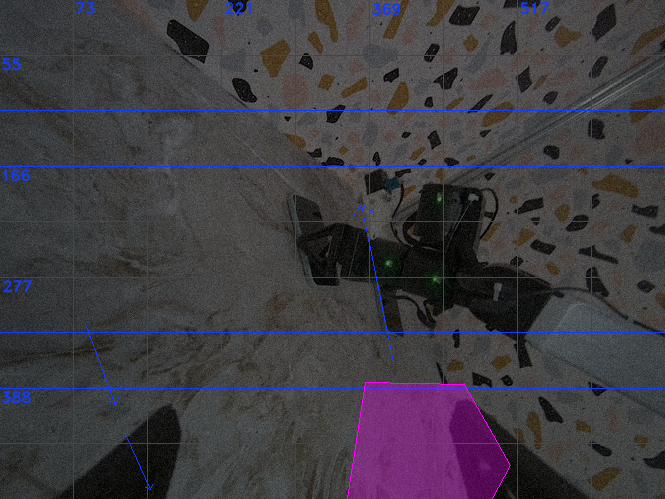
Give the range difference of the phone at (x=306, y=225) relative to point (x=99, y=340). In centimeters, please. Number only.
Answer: 25.6
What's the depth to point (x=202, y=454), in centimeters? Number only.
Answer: 20.8
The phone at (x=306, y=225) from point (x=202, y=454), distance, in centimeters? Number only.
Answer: 30.6
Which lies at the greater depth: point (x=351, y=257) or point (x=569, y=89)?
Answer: point (x=569, y=89)
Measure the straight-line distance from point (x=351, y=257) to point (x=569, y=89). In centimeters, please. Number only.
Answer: 64.9
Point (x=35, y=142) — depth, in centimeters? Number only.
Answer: 20.7
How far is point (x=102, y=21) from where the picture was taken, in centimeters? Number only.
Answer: 30.7
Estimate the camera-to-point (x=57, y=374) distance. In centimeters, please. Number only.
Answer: 16.4
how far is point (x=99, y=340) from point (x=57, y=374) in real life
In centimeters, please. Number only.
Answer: 2.8
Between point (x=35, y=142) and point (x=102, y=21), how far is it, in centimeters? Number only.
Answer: 18.9
